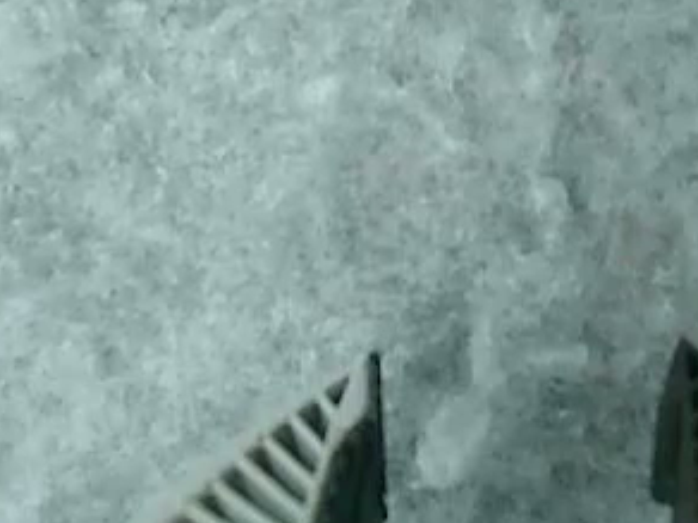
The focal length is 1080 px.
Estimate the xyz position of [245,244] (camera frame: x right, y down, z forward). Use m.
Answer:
(-0.015, -0.002, 0.158)

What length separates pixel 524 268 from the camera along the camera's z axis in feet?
0.491

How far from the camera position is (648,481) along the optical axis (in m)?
0.141

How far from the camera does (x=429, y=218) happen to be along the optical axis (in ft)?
0.504

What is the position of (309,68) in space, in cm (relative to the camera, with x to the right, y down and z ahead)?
(-0.6, -2.9, 16.1)

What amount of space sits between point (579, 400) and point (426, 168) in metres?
0.040

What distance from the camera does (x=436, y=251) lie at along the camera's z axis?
15.2 cm

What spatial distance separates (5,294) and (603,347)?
0.085 m

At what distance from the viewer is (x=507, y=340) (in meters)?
0.148

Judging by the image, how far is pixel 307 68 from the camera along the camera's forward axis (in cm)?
16.2

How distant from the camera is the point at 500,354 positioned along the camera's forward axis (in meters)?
0.148

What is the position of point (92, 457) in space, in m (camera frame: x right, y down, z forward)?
(-0.035, 0.027, 0.155)

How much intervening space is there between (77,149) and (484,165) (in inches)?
2.35

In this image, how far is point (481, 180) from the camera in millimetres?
153

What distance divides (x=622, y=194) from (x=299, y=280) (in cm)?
4.7

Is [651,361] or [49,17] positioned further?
[49,17]

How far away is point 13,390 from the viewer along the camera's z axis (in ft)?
0.521

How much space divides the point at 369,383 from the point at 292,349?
0.030 m

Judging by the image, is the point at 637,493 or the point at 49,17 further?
the point at 49,17
